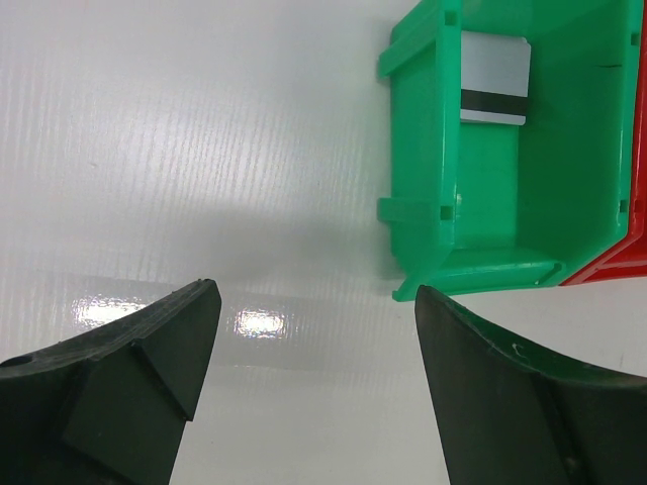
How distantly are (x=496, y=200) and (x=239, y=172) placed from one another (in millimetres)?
179

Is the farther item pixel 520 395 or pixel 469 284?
pixel 469 284

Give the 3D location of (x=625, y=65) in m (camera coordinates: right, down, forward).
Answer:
(0.156, -0.095, 0.205)

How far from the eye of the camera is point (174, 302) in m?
0.117

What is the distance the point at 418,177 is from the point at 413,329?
0.120 meters

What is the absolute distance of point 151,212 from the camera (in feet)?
0.748

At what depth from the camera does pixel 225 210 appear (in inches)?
9.38

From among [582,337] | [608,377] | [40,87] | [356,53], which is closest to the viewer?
[608,377]

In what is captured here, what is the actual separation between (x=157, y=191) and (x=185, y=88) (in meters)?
0.061

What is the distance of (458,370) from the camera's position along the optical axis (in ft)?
0.323

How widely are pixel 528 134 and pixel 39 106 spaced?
29.7cm

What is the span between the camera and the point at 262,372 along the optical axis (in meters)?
0.255

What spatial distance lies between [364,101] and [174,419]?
0.212 m

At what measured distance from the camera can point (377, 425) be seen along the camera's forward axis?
0.281 meters

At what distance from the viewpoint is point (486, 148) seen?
27.3 cm

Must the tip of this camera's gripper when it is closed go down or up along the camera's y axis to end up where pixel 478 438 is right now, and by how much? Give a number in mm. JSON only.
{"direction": "down", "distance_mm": 25}

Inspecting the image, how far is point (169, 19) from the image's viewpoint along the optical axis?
220mm

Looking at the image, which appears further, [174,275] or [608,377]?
[174,275]

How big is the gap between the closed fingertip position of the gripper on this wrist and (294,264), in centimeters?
10.5

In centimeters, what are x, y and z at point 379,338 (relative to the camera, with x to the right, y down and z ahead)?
(3.6, 6.4, 27.4)

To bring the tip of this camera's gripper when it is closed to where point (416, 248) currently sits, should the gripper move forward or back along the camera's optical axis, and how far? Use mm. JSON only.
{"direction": "forward", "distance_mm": 65}

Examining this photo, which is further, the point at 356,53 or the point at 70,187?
the point at 356,53

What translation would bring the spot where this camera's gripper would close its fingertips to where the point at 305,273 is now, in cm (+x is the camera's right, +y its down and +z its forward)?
(-1.0, 0.1, 10.6)

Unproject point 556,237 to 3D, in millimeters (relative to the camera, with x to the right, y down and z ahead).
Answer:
(147, -5, 252)

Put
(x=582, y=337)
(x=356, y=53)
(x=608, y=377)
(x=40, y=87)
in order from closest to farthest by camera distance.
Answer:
(x=608, y=377)
(x=40, y=87)
(x=356, y=53)
(x=582, y=337)

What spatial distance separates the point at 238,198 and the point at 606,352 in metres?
0.325

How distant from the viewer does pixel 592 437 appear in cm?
5.3
